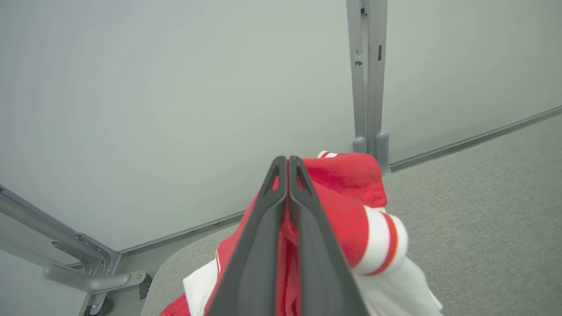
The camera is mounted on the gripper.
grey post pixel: (x=366, y=70)
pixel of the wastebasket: No wastebasket in this image.
